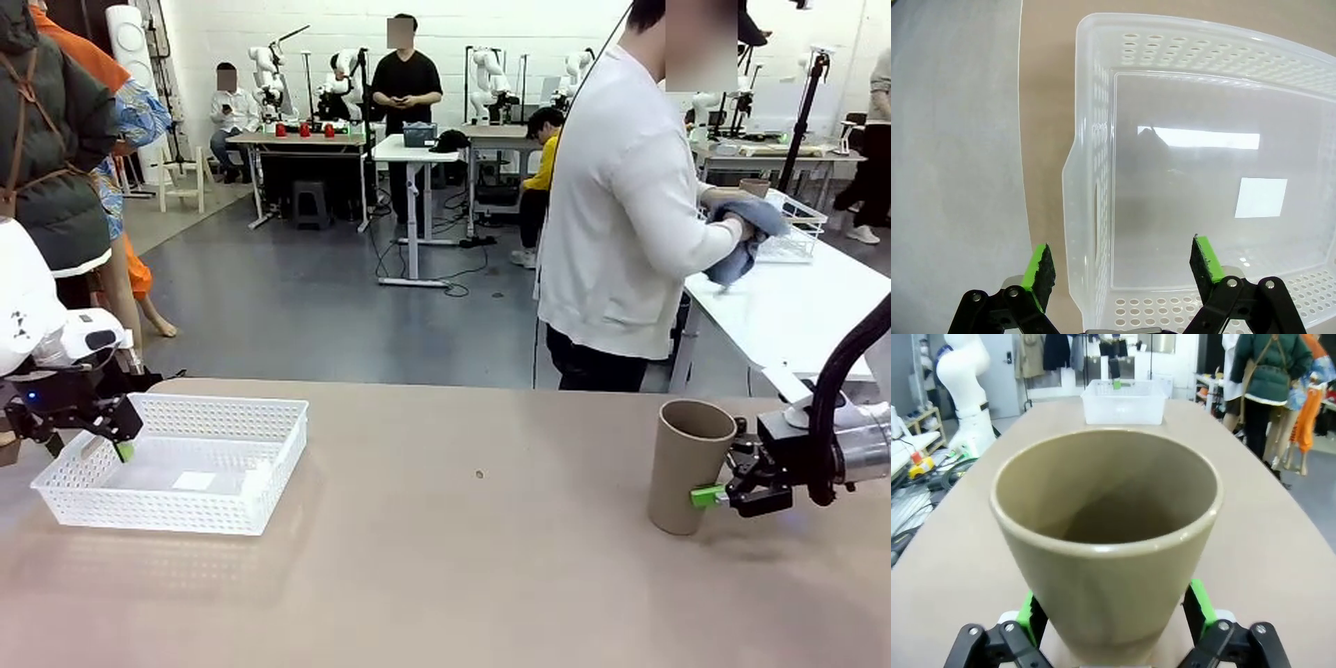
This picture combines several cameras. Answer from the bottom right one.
(1) Say how much deeper the basket located at (1123,402) sits than pixel (983,606).
(a) 344 mm
(b) 72 mm
(c) 157 mm
Solution: a
(2) Distance, pixel (985,495) to the basket located at (1123,402)?
(a) 559 mm
(b) 832 mm
(c) 376 mm
Solution: c
(3) Hey, which is nearer the camera, pixel (1270,558) or pixel (985,448)?
(a) pixel (1270,558)
(b) pixel (985,448)
Solution: a
(4) I'd like the distance from the camera to pixel (985,495).
(a) 864 mm
(b) 563 mm
(c) 367 mm
(d) 239 mm
Solution: c
(5) Of pixel (1170,386) and pixel (1328,479), is the latter farther from the camera?
(a) No
(b) Yes
Solution: a
(6) Estimate the camera's range to pixel (1230,463).
(a) 452 mm
(b) 710 mm
(c) 287 mm
(d) 1115 mm
Solution: a
(7) Checking: how far is pixel (985,448) from pixel (1270,558)?
(a) 3077 mm
(b) 1616 mm
(c) 849 mm
Solution: c
